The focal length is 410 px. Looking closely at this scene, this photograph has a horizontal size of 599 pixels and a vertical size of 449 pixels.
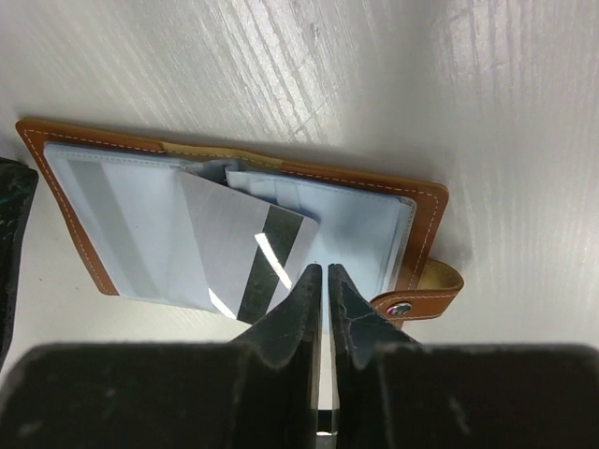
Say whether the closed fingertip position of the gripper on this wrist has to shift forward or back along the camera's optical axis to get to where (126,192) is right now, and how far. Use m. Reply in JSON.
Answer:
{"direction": "forward", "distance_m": 0.022}

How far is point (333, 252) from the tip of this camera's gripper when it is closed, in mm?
27

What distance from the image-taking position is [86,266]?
0.219 meters

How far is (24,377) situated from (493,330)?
208 mm

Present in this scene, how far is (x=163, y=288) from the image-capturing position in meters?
0.216

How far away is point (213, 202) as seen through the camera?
16.5 cm

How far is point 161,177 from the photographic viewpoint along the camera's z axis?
0.161 meters

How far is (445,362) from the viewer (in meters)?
0.032

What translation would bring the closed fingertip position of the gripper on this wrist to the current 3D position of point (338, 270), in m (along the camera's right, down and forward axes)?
(0.004, -0.002, -0.015)

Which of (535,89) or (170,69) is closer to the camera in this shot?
(535,89)

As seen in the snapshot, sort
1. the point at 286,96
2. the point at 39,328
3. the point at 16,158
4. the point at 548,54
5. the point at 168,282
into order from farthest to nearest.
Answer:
the point at 39,328 → the point at 168,282 → the point at 16,158 → the point at 286,96 → the point at 548,54

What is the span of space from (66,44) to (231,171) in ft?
0.214

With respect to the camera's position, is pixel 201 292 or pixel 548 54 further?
pixel 201 292

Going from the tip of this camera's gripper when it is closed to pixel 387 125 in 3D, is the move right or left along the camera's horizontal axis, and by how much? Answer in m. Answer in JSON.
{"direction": "right", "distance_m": 0.020}

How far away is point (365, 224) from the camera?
16.0 centimetres

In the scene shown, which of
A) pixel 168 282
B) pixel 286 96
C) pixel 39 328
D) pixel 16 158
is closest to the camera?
pixel 286 96

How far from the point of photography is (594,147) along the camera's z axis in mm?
122

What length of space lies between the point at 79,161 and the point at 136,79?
0.048 metres

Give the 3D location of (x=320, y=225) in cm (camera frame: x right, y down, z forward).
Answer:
(0.9, 0.1, 16.5)

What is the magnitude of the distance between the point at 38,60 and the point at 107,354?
14.4 cm

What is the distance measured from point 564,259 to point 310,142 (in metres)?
0.113

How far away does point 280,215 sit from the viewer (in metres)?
0.163

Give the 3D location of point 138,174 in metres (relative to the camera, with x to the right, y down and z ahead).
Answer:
(-0.063, -0.020, 0.163)

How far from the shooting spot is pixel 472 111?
123mm

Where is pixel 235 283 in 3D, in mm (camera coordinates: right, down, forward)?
(-31, 29, 200)

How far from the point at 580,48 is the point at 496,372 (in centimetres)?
11.2

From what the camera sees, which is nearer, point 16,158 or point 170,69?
point 170,69
